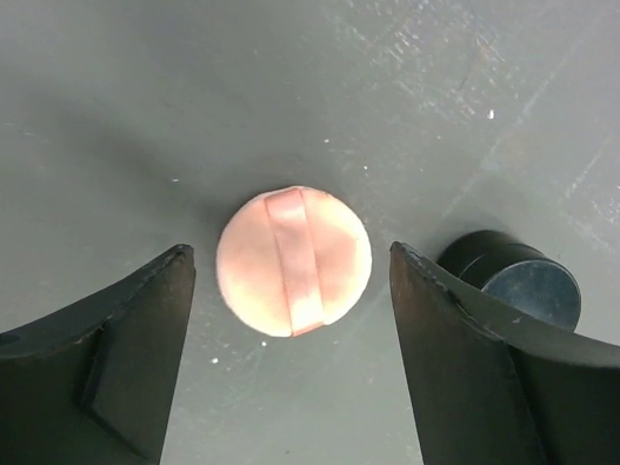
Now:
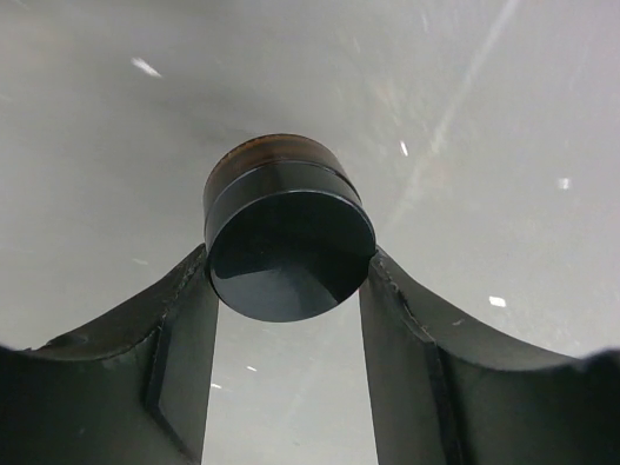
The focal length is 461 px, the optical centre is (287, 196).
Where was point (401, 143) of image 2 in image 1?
[491, 108]
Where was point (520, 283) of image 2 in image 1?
hidden
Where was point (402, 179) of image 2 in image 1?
[483, 147]
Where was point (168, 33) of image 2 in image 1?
out of view
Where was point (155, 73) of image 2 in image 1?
out of view
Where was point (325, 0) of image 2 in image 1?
out of view
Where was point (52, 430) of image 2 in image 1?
on the gripper
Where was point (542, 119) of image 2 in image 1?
[619, 116]
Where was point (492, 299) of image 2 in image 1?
hidden
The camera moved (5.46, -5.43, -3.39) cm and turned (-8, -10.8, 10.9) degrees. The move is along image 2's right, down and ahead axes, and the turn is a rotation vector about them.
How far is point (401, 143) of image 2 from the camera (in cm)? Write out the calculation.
In image 1: (491, 108)
Lens distortion: small
With the camera's turn undone = (491, 108) rotated by (8, 10.8, -10.9) degrees = (587, -28)
Shift in x = 587 - 401 = 186 px
Pixels from centre = 587 - 287 = 300 px
Depth = (focal length * move right - pixels from centre * move ahead) / shift = (461 * 5.46 - 300 * (-3.39)) / 186 = (2517.06 - (-1017)) / 186 = 3534.06 / 186 = 19.0 cm
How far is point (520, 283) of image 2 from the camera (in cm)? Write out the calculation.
In image 1: hidden, so can't triangulate
Depth: about 21.3 cm
